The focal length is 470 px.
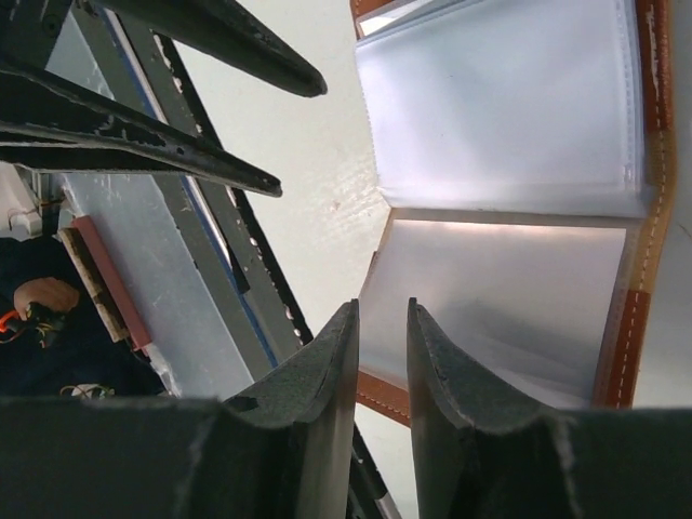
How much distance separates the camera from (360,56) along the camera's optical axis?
0.166 meters

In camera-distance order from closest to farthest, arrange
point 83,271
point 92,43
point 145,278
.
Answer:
point 92,43 < point 145,278 < point 83,271

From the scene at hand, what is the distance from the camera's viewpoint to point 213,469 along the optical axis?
0.112 feet

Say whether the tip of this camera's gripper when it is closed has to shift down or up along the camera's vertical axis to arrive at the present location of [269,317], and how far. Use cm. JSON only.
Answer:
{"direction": "down", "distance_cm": 2.5}

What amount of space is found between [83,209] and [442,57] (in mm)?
683

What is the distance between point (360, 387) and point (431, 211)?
2.73 inches

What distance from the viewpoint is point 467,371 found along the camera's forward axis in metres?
0.088

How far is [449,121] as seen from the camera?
0.146m

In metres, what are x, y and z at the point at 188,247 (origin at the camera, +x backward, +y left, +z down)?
(-0.405, 0.131, -0.011)

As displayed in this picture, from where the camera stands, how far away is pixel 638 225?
0.113m

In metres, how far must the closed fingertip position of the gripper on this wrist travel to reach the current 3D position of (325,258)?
0.111

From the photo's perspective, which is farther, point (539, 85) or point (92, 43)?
point (92, 43)

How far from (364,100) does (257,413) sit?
147mm

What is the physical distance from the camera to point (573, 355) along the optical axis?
0.373 feet

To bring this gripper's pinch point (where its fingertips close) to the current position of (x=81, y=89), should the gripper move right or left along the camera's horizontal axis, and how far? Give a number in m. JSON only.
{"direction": "left", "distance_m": 0.065}

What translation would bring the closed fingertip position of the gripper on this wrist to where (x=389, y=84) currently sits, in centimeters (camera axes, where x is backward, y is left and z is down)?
(-1.1, -0.4, -7.7)

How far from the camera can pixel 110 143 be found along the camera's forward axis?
10.6 centimetres

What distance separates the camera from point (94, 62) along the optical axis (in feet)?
1.328

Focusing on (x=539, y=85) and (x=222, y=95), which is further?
(x=222, y=95)

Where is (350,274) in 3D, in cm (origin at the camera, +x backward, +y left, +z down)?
(-24.4, -0.3, 0.8)

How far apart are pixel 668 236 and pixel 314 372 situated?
101 mm

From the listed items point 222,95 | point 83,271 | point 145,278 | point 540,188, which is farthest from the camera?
point 83,271

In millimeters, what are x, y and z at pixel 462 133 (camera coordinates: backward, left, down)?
(-143, -37, -39)

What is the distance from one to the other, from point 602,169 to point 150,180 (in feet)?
1.249

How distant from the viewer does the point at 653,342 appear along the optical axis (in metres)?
0.132

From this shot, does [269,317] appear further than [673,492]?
Yes

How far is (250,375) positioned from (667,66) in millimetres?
388
